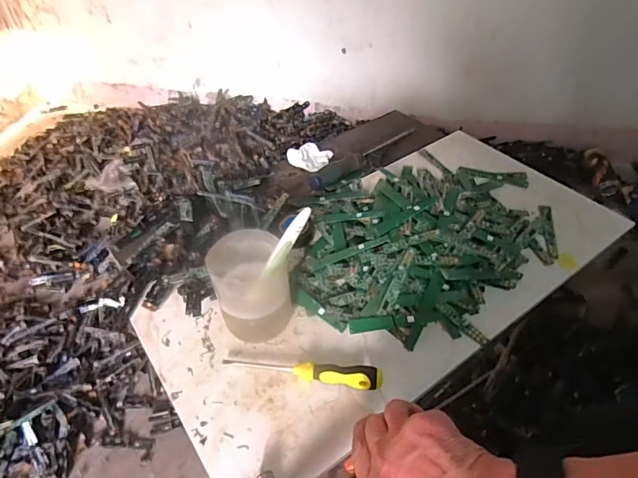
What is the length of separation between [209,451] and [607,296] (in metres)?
0.93

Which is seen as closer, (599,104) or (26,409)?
(26,409)

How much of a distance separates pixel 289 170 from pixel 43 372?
652mm

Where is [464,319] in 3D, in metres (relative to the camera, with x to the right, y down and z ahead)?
(0.155, 0.086, 0.479)

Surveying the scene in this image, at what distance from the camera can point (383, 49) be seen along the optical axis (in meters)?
1.27

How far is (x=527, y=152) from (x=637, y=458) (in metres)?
1.18

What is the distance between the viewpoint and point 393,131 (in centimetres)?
74.1

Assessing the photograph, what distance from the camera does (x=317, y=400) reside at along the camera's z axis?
419 millimetres

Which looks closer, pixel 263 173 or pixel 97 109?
pixel 263 173

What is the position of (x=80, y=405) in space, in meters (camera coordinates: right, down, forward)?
(-0.459, 0.319, 0.833)

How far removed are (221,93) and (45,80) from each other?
661 millimetres

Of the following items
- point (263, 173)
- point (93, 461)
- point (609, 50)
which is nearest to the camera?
point (263, 173)

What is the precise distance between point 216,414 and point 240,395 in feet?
0.09

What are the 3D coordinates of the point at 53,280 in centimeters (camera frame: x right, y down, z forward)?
(-64.4, 10.2, 104.8)

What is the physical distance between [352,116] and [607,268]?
82.1 centimetres

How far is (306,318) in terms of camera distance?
483 mm

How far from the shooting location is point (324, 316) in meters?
0.48

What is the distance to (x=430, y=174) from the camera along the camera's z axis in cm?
65.8

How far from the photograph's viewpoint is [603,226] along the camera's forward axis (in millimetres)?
567

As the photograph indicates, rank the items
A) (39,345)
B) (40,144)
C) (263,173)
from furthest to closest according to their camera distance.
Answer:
(40,144), (39,345), (263,173)

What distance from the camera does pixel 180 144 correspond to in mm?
1386

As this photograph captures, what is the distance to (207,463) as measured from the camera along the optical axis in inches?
14.99
